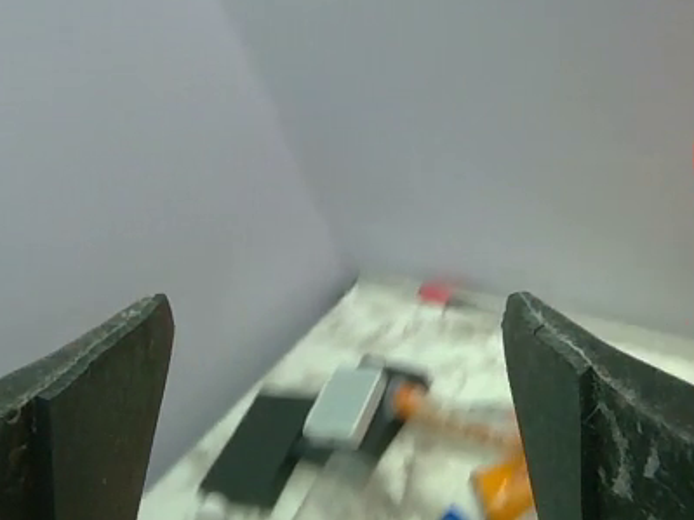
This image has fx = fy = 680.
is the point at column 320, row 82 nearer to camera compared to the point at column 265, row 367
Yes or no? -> yes
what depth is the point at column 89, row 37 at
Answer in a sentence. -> The estimated depth of the point at column 89, row 37 from the camera is 0.805 m.
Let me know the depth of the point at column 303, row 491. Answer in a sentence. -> Relative to the camera, the point at column 303, row 491 sits at a depth of 0.795 m.
